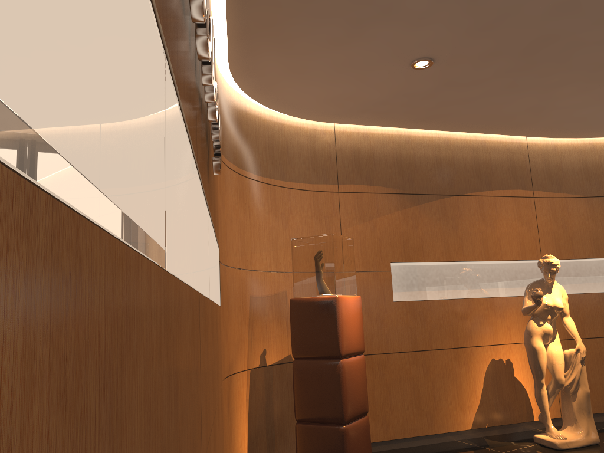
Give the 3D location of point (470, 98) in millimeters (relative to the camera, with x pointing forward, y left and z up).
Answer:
(4968, -1599, 1218)

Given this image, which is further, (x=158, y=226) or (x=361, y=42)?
(x=361, y=42)

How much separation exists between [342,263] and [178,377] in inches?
133

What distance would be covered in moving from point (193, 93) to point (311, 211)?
3.73 metres

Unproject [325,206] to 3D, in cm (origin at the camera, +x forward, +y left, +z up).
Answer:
(536, -24, 20)

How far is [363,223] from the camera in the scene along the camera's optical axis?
5.46 meters

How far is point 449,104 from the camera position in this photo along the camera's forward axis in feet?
16.7

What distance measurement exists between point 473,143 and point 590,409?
9.94 feet

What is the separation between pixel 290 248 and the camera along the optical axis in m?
5.05

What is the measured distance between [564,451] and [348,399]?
233cm

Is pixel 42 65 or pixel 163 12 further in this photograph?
pixel 163 12

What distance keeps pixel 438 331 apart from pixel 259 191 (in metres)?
2.42

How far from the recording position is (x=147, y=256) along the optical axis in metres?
0.71

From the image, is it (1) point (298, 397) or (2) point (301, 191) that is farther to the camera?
(2) point (301, 191)

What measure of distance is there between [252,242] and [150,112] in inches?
153

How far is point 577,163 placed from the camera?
6405 mm

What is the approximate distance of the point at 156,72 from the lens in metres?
0.84

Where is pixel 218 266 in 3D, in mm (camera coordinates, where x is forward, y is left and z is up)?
(3539, 565, -273)

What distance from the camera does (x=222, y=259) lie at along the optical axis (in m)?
3.96

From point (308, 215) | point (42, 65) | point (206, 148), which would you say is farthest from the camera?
point (308, 215)

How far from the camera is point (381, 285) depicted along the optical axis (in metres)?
5.40

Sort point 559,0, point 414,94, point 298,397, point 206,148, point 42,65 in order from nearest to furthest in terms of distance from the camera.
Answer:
1. point 42,65
2. point 206,148
3. point 559,0
4. point 298,397
5. point 414,94

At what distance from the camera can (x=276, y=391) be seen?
465cm
